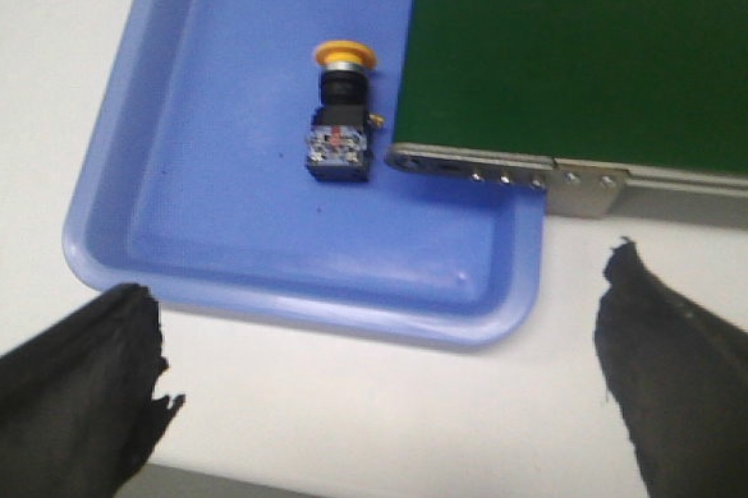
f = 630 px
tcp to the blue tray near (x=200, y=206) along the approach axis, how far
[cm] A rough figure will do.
roughly 25 cm
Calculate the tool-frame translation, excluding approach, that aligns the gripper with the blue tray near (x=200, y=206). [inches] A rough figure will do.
4 in to the left, 3 in down
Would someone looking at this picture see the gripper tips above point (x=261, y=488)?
yes
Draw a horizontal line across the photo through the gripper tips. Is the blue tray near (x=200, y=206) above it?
yes
